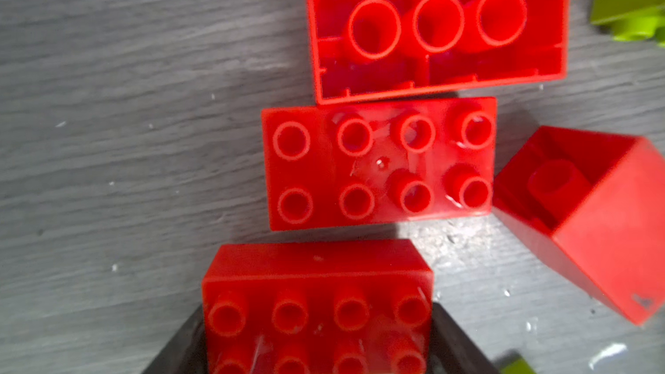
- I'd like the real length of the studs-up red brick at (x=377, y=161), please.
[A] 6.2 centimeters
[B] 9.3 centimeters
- A
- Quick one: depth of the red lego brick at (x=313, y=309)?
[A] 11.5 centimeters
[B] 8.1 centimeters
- B
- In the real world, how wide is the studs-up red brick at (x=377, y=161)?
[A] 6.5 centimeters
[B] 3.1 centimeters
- B
